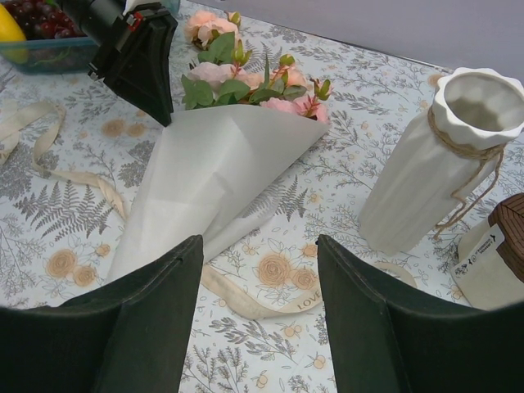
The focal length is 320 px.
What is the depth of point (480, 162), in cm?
24.3
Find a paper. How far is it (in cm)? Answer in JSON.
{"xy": [217, 155], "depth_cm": 39.2}
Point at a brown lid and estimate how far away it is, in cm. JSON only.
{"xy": [508, 213], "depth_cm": 32.9}
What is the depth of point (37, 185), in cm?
49.6
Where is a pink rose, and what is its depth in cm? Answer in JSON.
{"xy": [215, 74], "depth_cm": 48.7}
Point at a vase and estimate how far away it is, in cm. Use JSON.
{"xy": [476, 112], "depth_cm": 26.5}
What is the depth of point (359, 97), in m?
0.56
